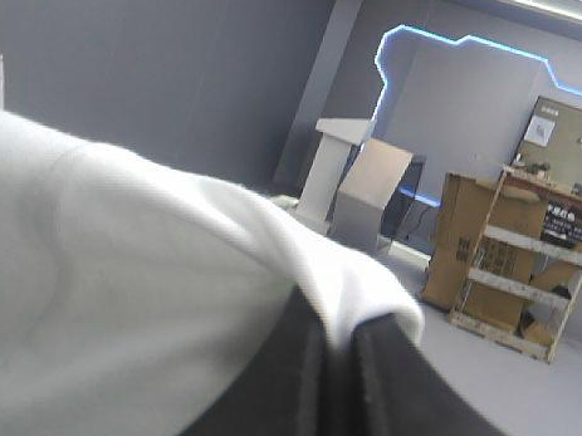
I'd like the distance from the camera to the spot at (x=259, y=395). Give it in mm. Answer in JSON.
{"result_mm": 82}
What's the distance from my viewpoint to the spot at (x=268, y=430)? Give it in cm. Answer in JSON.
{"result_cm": 7.4}
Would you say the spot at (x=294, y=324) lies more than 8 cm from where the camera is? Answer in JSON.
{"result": true}
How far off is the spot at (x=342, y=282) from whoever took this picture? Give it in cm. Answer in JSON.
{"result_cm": 11.4}
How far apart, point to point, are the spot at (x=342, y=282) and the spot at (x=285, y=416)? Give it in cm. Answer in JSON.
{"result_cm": 4.0}
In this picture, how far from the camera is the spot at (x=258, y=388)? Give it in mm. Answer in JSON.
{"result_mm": 84}
